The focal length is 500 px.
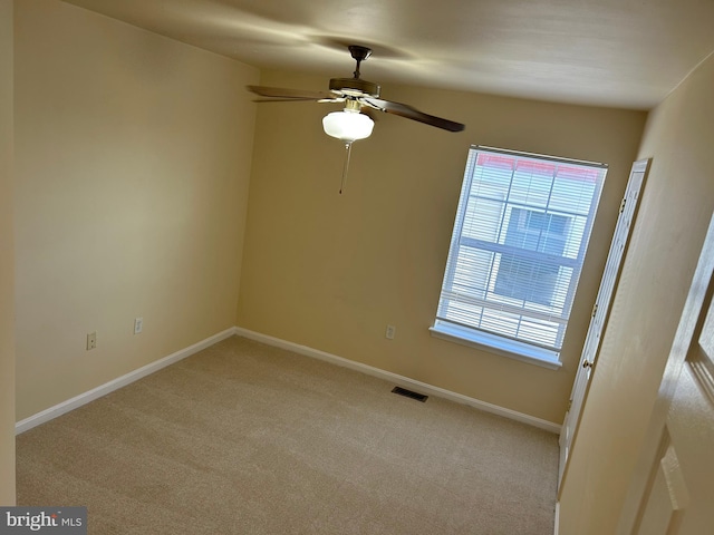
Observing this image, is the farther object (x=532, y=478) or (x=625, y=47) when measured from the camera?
(x=532, y=478)

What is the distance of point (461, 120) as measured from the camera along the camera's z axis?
3.83 metres

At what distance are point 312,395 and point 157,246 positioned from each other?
164 centimetres

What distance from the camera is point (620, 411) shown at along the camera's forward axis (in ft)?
5.68

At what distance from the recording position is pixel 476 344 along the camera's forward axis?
4043mm

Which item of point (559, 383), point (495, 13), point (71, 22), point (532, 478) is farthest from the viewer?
point (559, 383)

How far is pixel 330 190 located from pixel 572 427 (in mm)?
2570

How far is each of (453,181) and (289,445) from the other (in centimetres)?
227

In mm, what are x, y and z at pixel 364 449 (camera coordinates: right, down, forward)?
(48, 1210, 3330)

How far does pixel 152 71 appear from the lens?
10.8 ft

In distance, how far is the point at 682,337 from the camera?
853 millimetres

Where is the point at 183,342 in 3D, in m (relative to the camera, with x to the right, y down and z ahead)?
(-1.47, 0.64, 4.26)

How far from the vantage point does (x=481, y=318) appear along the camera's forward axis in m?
4.07

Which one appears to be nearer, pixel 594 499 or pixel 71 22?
pixel 594 499

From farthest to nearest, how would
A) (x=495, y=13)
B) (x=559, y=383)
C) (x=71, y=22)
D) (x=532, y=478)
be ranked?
1. (x=559, y=383)
2. (x=532, y=478)
3. (x=71, y=22)
4. (x=495, y=13)

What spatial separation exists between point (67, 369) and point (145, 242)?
977 millimetres

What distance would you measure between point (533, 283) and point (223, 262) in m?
2.65

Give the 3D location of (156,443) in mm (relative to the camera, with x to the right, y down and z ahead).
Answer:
(-1221, 1071, 3061)

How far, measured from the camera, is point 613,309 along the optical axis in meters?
2.62

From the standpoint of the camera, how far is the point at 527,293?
3887 millimetres

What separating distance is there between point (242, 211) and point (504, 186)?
7.54ft

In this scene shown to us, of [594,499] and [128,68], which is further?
[128,68]

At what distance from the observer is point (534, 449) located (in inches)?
143
